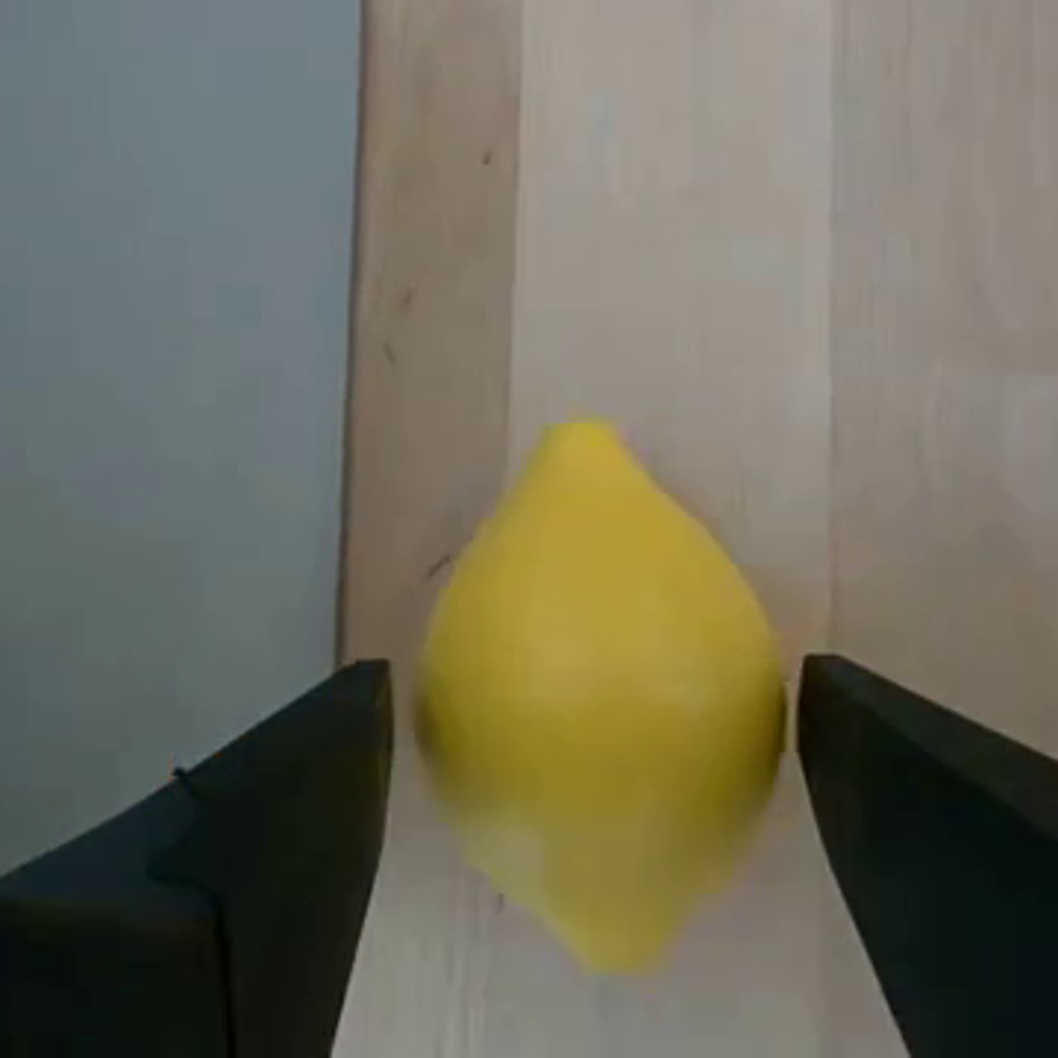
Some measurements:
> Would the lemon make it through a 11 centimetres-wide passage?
yep
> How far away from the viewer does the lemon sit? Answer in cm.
Somewhere near 9.6 centimetres.
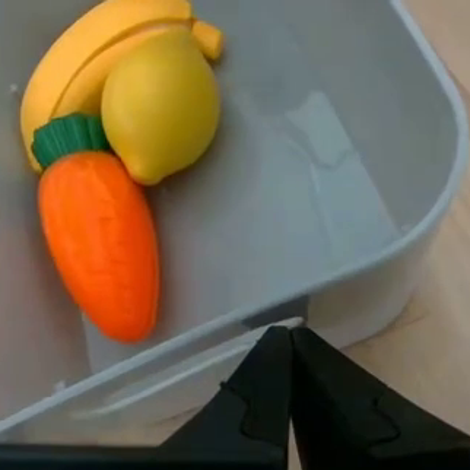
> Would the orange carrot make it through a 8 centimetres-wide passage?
yep
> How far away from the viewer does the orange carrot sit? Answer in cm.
Somewhere near 15.0 centimetres.
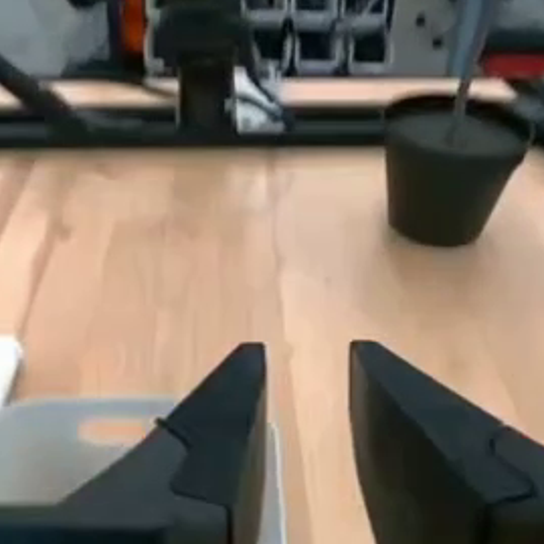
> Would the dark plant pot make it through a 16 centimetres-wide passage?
yep
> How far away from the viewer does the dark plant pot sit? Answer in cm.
Somewhere near 49.6 centimetres.
